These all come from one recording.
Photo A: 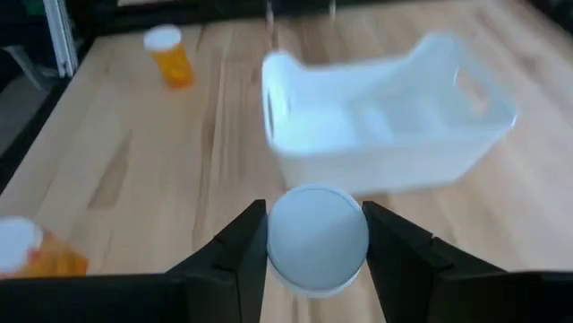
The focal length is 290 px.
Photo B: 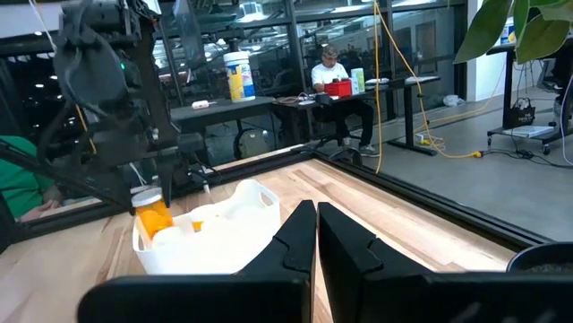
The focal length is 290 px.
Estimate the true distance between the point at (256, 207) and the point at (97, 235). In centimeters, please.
35.6 cm.
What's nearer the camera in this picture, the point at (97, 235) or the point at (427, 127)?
The point at (97, 235).
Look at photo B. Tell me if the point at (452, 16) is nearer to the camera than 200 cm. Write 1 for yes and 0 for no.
0
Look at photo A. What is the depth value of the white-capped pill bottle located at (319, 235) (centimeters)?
9.8 cm.
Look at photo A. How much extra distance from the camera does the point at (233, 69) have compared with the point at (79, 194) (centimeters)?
11.8 cm.
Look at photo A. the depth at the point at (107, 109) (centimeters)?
39.4 cm.
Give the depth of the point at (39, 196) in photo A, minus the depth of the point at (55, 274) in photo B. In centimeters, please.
-16.7 cm.
